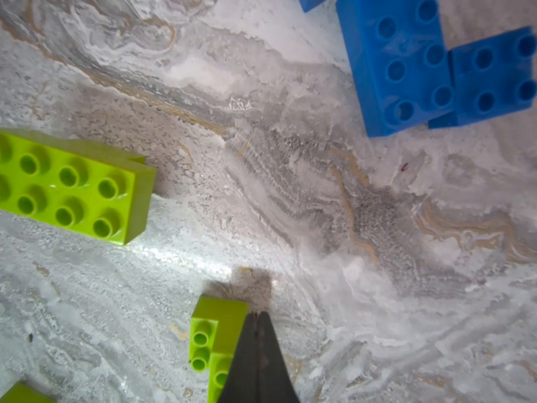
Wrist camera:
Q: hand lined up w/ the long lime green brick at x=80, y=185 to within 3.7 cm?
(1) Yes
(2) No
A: 2
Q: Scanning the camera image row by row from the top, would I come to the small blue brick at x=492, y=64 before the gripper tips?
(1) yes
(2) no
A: 1
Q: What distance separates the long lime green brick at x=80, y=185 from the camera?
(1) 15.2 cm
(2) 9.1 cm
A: 2
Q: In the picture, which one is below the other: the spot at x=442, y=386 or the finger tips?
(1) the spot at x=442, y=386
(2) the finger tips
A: 1
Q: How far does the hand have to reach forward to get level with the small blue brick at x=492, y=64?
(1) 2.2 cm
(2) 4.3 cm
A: 2
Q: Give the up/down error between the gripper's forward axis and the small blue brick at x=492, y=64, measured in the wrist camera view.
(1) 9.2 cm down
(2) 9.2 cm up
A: 2
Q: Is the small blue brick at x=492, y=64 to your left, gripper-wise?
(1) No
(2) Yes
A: 1
